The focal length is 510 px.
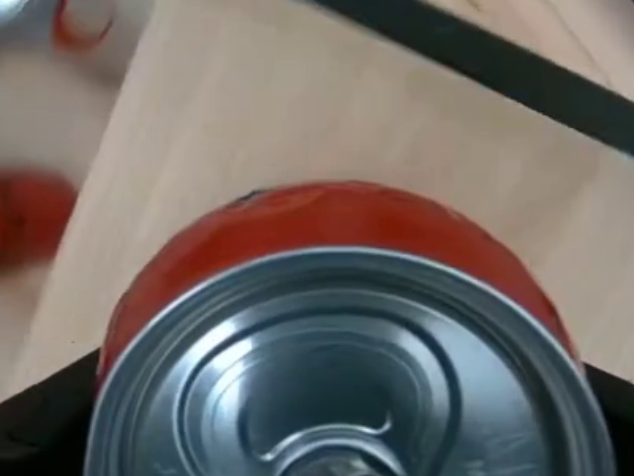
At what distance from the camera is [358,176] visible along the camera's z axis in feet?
0.545

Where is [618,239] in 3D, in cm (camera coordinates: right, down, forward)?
(9.3, 0.1, 16.6)

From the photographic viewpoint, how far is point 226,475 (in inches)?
2.59

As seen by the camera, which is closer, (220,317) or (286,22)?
(220,317)

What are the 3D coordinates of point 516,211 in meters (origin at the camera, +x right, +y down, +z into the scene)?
(0.062, -0.008, 0.166)

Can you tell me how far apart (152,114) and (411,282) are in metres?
0.129

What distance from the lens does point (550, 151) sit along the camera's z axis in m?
0.163

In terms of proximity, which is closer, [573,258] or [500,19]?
[573,258]

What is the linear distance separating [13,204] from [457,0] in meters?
0.260

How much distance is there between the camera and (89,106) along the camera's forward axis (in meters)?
0.310

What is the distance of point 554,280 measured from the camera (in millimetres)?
169

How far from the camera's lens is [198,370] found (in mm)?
64

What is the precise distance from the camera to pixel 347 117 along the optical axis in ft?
0.537

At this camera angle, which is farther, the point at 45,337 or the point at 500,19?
the point at 500,19

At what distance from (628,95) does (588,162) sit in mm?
177

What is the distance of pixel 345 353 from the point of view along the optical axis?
6.5 centimetres

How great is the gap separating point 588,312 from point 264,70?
0.422 feet
